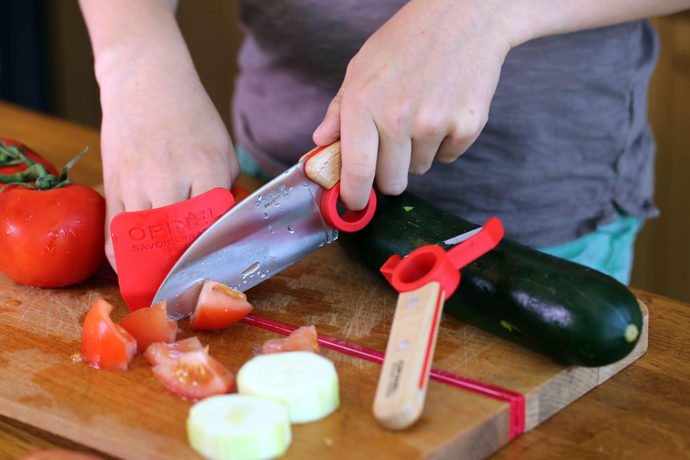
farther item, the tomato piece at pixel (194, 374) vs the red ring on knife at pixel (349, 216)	red ring on knife
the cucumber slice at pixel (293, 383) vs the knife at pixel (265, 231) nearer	cucumber slice
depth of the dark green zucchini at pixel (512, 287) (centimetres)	45
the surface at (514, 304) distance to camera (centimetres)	45
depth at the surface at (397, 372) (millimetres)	398
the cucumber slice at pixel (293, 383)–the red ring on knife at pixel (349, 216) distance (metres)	0.14
